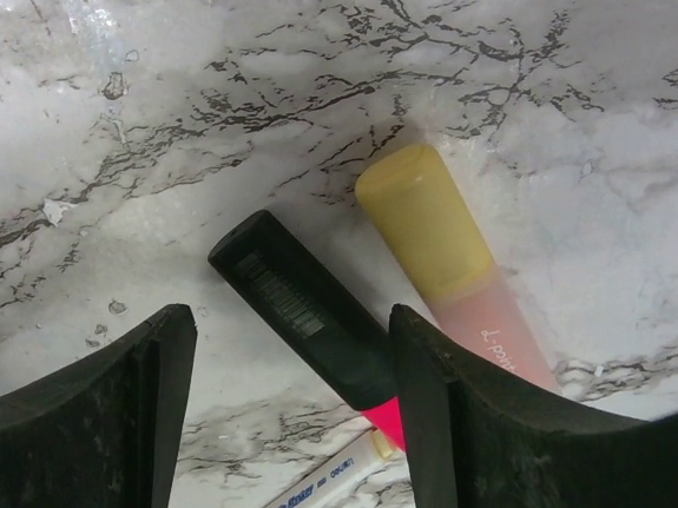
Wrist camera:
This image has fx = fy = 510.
[INFO] distance camera to the surface at (40, 335): 17 centimetres
[INFO] sensor-to-surface at (447, 206) distance: 13 centimetres
[INFO] straight-line distance the black-and-pink highlighter at (307, 312) to the yellow-capped pink highlighter at (448, 257): 4 centimetres
